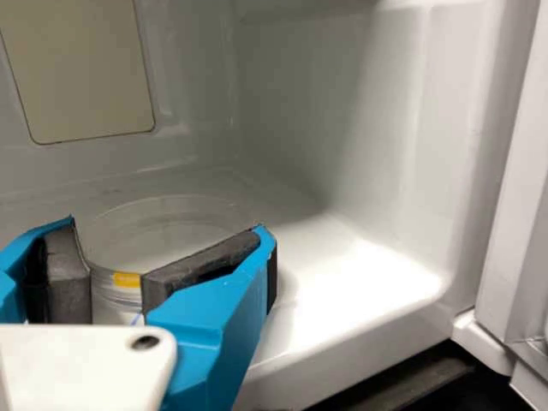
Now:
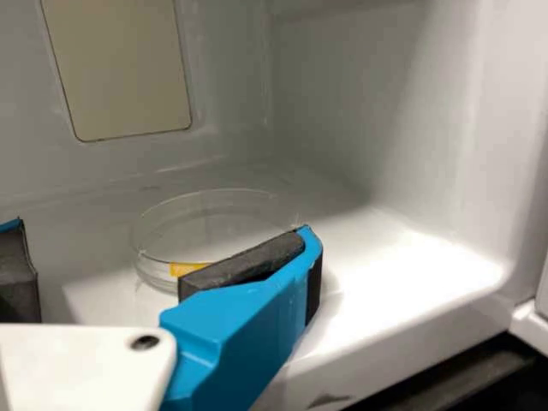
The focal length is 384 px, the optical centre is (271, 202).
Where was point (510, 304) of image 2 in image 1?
[452, 313]
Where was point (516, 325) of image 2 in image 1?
[458, 334]
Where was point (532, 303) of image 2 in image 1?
[471, 313]
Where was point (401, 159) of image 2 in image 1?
[353, 168]
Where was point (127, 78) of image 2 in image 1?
[86, 78]
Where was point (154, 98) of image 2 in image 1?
[115, 100]
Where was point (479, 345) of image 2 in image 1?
[424, 352]
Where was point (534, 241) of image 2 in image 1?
[472, 252]
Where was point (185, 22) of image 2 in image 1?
[146, 23]
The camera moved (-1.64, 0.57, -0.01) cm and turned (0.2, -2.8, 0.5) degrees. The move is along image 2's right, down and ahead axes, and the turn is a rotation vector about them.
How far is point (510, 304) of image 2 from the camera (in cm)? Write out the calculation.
In image 1: (452, 313)
Lens distortion: small
Without the rotation = (452, 313) rotated by (-0.2, 2.8, -0.5) degrees = (477, 316)
Shift in x = 477 − 510 = -33 px
Pixels from centre = 477 − 271 = 206 px
Depth = (focal length × move right − pixels from centre × move ahead) ÷ shift = (384 × (-1.64) − 206 × (-0.01)) ÷ (-33) = (-629.76 − (-2.06)) ÷ (-33) = -627.7 ÷ (-33) = 19.0 cm
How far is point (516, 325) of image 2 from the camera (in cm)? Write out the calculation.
In image 1: (458, 334)
Lens distortion: small
Without the rotation = (458, 334) rotated by (-0.2, 2.8, -0.5) degrees = (483, 337)
Shift in x = 483 − 516 = -33 px
Pixels from centre = 483 − 271 = 212 px
Depth = (focal length × move right − pixels from centre × move ahead) ÷ shift = (384 × (-1.64) − 212 × (-0.01)) ÷ (-33) = (-629.76 − (-2.12)) ÷ (-33) = -627.64 ÷ (-33) = 19.0 cm
